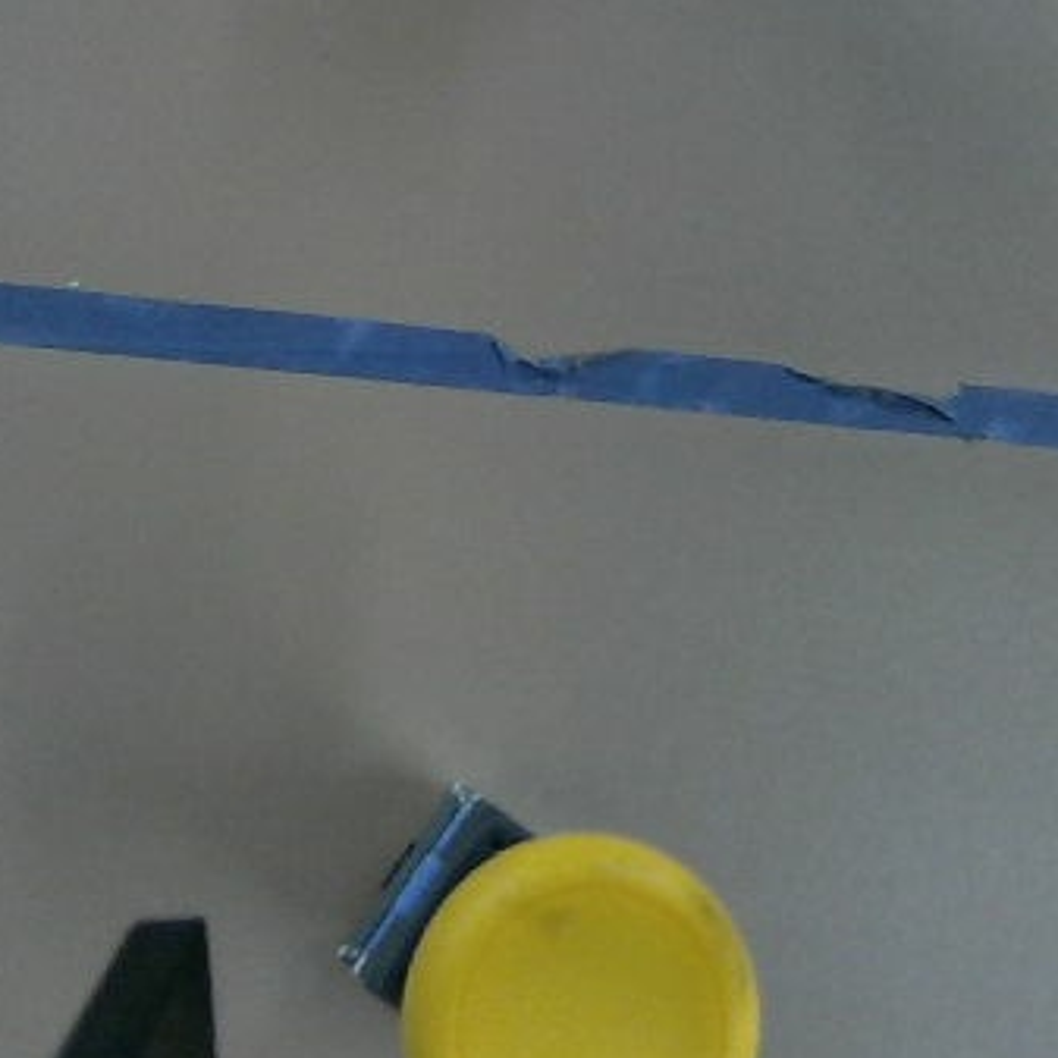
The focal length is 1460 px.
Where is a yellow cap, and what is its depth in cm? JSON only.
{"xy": [582, 999], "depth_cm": 15.3}
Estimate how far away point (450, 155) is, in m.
0.248
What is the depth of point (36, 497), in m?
0.226
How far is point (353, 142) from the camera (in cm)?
24.6
